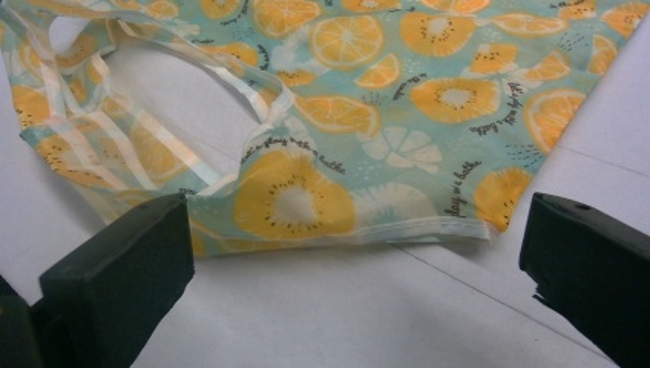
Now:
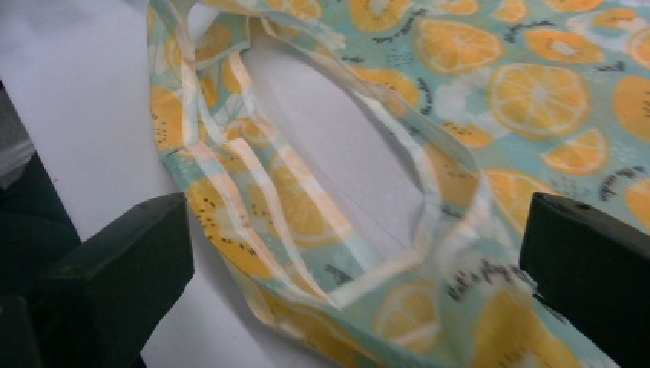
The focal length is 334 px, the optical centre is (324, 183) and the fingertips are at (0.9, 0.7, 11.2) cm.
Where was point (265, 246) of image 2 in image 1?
[115, 175]
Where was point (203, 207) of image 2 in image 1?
[50, 152]
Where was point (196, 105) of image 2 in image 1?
[63, 98]
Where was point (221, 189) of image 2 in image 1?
[70, 139]
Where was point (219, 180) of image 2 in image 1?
[69, 134]
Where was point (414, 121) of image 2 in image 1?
[251, 75]
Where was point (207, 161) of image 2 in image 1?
[59, 125]
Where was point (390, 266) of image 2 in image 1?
[229, 177]
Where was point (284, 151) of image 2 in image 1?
[139, 114]
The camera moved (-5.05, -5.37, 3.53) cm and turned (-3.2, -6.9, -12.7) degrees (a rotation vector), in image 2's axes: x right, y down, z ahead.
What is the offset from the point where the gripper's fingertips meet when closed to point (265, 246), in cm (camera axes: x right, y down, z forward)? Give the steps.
In image 1: (115, 175)
Lens distortion: small
With the camera's turn undone = (115, 175) rotated by (3.2, 6.9, 12.7) degrees = (174, 119)
Parallax in y = 119 - 246 = -127 px
Pixels from centre = 119 - 183 = -64 px
Depth = (focal length * move down - pixels from centre * move ahead) / parallax = (334 * (-5.37) - (-64) * 3.53) / (-127) = (-1793.58 - (-225.92)) / (-127) = -1567.66 / (-127) = 12.3 cm
Right of the camera = (x - centre x) * depth / focal length = (265 - 324) * 12.3 / 334 = -2.2 cm
Down from the camera = (y - centre y) * depth / focal length = (246 - 183) * 12.3 / 334 = 2.3 cm
Offset = (right, down, depth) - fingertips = (-2.2, 2.3, 12.3) - (0.9, 0.7, 11.2) = (-3.1, 1.6, 1.1) cm
Between the fingers? no
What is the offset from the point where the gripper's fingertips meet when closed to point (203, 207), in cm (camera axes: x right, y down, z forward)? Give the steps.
In image 1: (50, 152)
Lens distortion: small
With the camera's turn undone = (50, 152) rotated by (3.2, 6.9, 12.7) degrees = (123, 85)
Parallax in y = 85 - 207 = -122 px
Pixels from centre = 85 - 183 = -98 px
Depth = (focal length * move down - pixels from centre * move ahead) / parallax = (334 * (-5.37) - (-98) * 3.53) / (-122) = (-1793.58 - (-345.94)) / (-122) = -1447.64 / (-122) = 11.9 cm
Right of the camera = (x - centre x) * depth / focal length = (203 - 324) * 11.9 / 334 = -4.3 cm
Down from the camera = (y - centre y) * depth / focal length = (207 - 183) * 11.9 / 334 = 0.9 cm
Offset = (right, down, depth) - fingertips = (-4.3, 0.9, 11.9) - (0.9, 0.7, 11.2) = (-5.2, 0.2, 0.7) cm
Between the fingers? no
